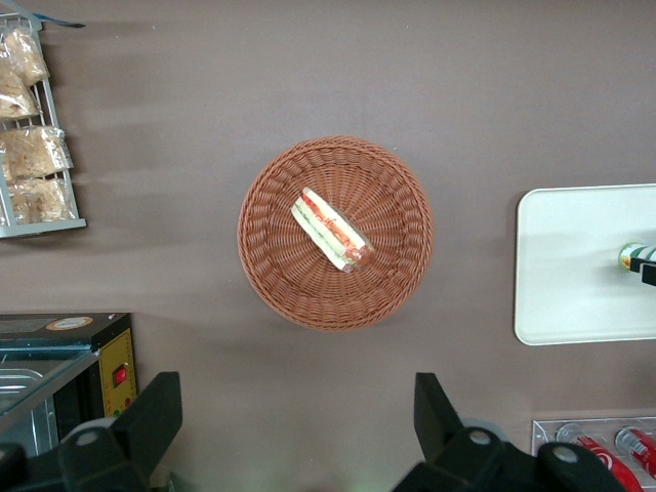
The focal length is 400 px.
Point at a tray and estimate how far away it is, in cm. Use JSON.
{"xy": [573, 268], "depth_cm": 63.6}
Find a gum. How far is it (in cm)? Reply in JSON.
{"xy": [631, 257], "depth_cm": 60.8}
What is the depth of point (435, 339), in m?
0.654
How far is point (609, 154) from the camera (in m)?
0.609
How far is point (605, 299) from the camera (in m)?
0.647
